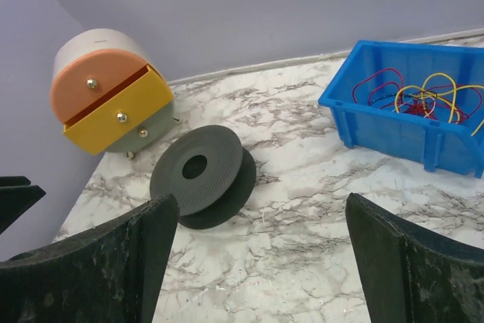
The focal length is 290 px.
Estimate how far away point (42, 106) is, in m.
0.708
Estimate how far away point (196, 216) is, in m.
0.549
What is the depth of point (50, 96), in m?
0.567
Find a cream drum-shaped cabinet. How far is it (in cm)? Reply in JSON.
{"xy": [104, 88], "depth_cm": 59.9}
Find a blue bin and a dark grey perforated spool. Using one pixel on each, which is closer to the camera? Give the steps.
Blue bin: at (401, 131), depth ≈ 41.8 cm
Dark grey perforated spool: at (198, 171), depth ≈ 57.6 cm
Comparison: 41.8 < 57.6
Answer: blue bin
